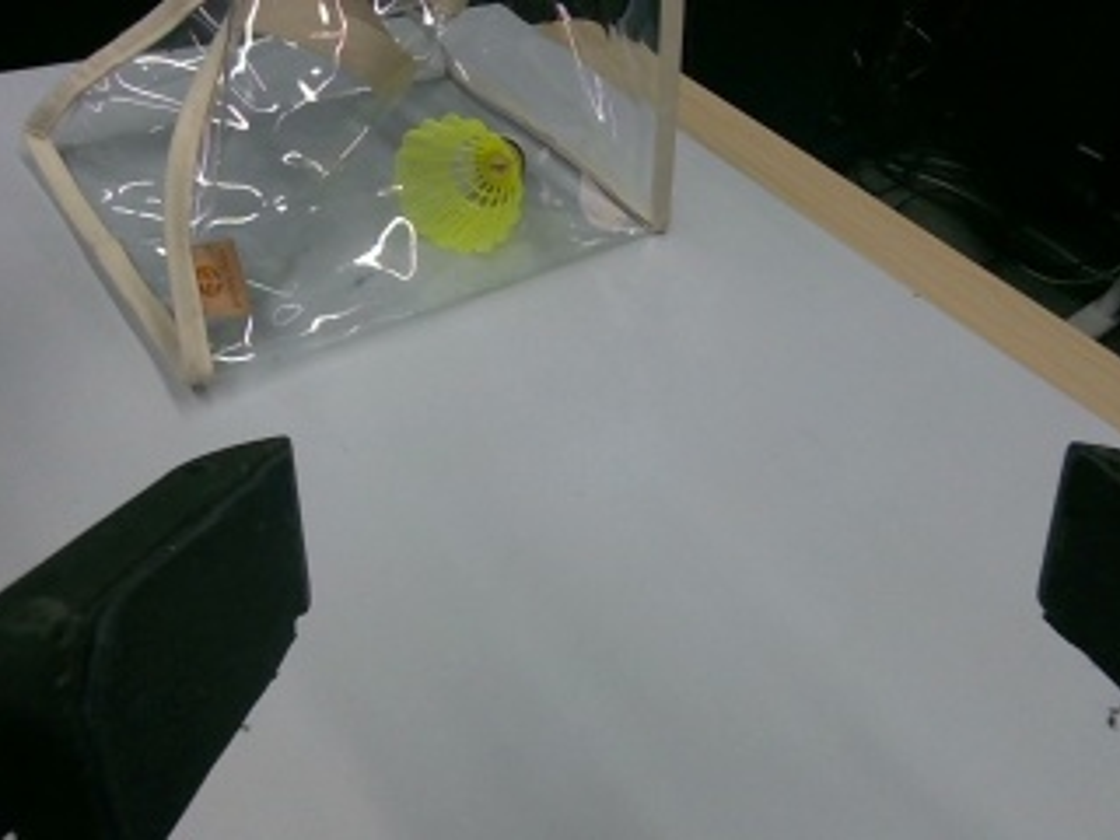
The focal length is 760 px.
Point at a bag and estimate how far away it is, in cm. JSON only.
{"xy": [323, 166], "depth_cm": 39.8}
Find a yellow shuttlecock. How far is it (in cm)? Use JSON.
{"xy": [463, 166], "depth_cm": 36.2}
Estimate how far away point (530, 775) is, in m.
0.223
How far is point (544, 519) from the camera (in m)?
0.283
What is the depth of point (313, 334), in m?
0.324
